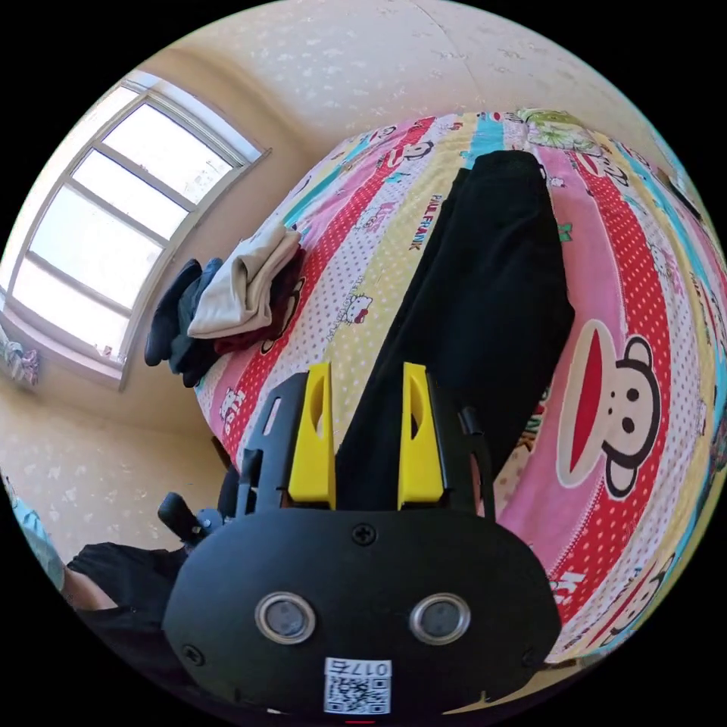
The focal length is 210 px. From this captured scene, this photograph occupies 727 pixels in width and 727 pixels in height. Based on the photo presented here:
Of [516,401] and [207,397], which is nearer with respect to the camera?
[516,401]

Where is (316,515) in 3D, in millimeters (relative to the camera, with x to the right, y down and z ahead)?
(-12, 38, 49)

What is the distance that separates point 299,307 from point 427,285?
0.976ft

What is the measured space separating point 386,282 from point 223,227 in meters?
1.449

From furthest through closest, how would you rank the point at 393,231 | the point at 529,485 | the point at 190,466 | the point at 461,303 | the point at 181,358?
the point at 190,466
the point at 181,358
the point at 393,231
the point at 461,303
the point at 529,485

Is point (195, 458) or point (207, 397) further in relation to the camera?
point (195, 458)

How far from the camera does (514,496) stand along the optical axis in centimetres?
18.6

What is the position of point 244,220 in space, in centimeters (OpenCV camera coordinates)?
(-82.0, -106.5, 112.8)

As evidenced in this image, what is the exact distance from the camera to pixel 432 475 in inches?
2.56

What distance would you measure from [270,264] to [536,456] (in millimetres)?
597

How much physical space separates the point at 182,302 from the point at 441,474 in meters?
0.780

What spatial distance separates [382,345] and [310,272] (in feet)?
1.027

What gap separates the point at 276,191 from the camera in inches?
45.44

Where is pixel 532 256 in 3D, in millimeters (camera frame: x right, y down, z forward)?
(249, -171, 222)

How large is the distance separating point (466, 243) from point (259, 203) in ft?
5.229

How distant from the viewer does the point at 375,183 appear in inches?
20.31

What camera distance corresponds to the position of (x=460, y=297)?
26.8 cm

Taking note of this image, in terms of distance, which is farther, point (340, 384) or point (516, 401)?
point (340, 384)

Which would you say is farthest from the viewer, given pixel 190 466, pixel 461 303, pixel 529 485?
pixel 190 466

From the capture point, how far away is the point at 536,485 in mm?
177

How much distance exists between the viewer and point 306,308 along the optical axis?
1.461 ft

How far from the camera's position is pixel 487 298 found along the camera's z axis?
246mm

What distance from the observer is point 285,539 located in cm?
4.3
